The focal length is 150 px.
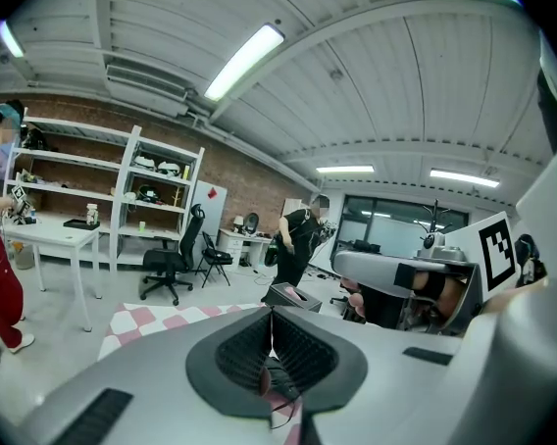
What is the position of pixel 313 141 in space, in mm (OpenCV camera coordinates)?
(721, -1679, 2851)

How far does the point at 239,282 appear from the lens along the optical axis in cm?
250.5

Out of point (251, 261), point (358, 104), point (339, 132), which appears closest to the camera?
point (358, 104)

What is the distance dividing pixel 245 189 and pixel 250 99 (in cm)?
191.8

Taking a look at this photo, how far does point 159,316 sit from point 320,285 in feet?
11.646

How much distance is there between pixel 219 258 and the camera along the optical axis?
6.990 ft

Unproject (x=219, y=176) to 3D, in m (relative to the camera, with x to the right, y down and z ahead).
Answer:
(-1.257, -0.987, 2.977)

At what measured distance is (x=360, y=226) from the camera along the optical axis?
163.20 inches

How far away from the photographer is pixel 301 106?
1.951 m

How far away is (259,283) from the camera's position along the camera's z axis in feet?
8.809

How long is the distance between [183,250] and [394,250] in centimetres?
485.9

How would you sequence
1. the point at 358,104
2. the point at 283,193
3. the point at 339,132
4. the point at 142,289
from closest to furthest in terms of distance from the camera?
the point at 142,289 < the point at 358,104 < the point at 339,132 < the point at 283,193

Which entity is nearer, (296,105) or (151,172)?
(151,172)

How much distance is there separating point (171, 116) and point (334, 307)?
4.599 m

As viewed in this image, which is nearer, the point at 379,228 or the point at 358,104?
the point at 358,104

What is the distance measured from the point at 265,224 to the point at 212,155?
214.4 cm

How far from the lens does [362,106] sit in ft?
5.311

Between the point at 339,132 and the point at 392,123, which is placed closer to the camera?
the point at 392,123

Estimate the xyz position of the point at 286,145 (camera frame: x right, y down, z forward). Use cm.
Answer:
(19.8, -178.3, 323.8)

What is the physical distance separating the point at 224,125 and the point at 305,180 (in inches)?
98.92

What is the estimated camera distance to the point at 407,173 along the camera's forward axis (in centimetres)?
275.4

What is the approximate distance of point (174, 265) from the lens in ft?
4.676

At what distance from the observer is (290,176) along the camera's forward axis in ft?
12.887
